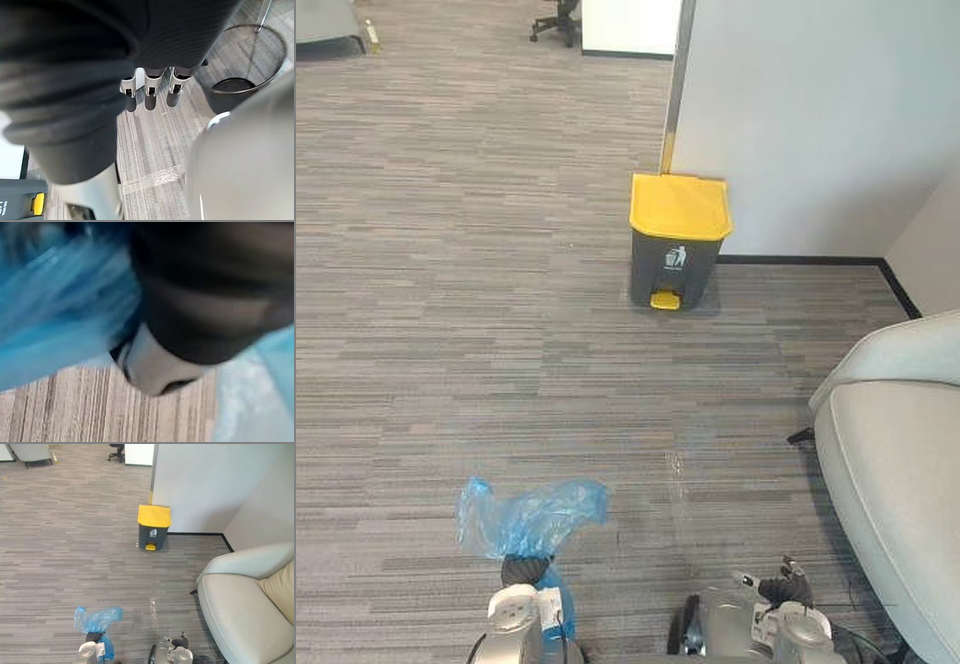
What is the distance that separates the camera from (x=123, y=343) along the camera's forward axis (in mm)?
101

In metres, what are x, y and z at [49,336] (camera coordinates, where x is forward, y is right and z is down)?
(0.094, -0.027, 0.001)

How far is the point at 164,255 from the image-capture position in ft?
0.209

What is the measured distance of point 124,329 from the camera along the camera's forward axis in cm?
9.7

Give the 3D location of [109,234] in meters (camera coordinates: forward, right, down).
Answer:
(0.079, -0.009, -0.022)

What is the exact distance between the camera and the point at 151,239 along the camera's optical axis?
0.064m

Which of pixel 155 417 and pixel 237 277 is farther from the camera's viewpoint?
pixel 155 417

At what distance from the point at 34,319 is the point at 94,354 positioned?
2.5cm

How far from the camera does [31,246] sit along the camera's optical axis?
7.6 cm

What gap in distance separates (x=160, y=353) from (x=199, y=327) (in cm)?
1.8

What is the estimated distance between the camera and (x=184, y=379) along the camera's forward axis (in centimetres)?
9.5

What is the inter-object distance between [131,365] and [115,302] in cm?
2.0

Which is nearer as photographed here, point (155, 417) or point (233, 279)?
point (233, 279)

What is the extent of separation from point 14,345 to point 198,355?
5.0 cm

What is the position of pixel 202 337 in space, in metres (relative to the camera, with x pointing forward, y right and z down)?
(0.075, 0.011, 0.001)

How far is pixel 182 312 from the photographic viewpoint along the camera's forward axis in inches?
2.78

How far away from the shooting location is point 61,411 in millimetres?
651

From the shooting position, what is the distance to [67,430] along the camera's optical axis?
0.655 metres

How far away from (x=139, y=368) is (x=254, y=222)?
0.176 feet
